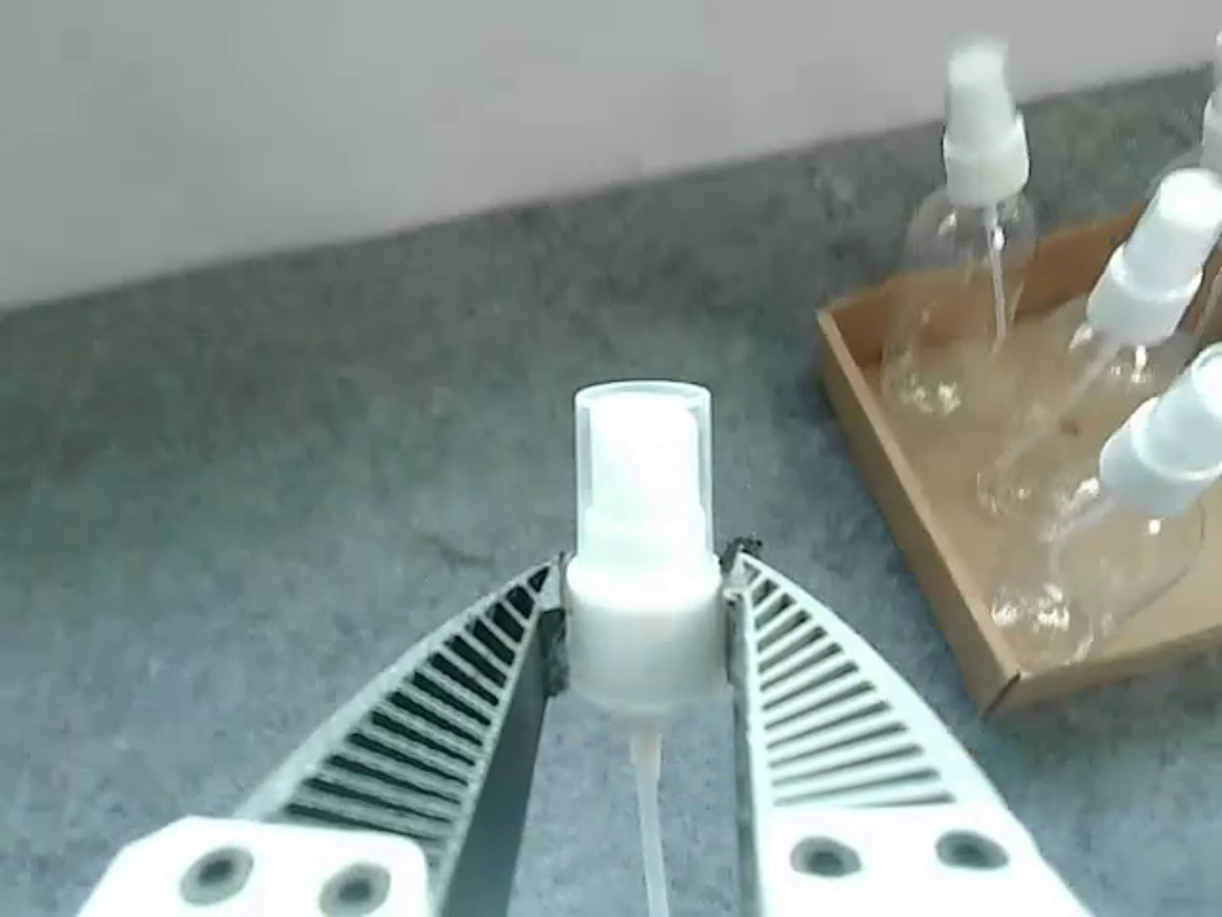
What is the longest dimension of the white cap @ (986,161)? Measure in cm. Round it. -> Around 5 centimetres
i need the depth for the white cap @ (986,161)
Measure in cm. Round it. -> Around 25 centimetres
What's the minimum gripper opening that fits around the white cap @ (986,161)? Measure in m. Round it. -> Around 0.02 metres
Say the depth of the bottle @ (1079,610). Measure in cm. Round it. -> Around 27 centimetres
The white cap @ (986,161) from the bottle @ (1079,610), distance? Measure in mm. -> Around 138 millimetres
